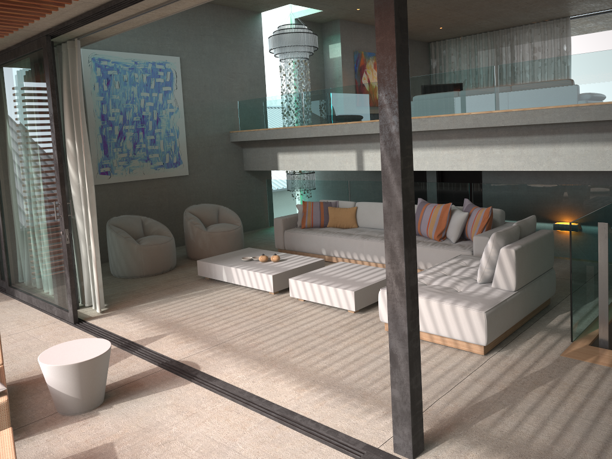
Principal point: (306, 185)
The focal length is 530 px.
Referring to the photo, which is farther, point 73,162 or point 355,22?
point 355,22

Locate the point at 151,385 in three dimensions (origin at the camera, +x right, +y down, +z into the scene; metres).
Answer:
(-1.16, 1.51, 3.97)

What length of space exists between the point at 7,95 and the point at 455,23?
1011 centimetres

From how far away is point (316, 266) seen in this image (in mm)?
6488

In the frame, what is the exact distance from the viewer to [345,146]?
8.52m

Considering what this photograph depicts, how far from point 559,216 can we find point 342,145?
336cm

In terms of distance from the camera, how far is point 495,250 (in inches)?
180

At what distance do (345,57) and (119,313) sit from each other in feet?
25.9

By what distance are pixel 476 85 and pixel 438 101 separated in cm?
57

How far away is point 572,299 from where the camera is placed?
4254mm

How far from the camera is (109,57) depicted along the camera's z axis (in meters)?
8.21

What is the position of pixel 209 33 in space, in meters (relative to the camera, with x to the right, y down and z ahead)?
(-1.76, -2.77, 9.63)

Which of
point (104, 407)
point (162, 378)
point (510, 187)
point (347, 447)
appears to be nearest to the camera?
point (347, 447)

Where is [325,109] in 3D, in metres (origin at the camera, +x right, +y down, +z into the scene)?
(0.32, -1.24, 8.62)

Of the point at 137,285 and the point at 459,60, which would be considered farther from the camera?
the point at 459,60

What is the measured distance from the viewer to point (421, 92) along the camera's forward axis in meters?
7.39

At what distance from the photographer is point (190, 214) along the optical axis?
825 cm

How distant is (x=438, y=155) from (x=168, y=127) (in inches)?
178

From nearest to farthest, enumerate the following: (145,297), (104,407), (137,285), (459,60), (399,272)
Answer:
(399,272), (104,407), (145,297), (137,285), (459,60)

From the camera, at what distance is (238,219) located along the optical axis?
27.9 ft

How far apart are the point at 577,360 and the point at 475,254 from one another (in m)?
2.03

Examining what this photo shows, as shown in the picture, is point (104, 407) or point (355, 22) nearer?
point (104, 407)

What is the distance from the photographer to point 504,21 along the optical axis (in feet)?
41.9
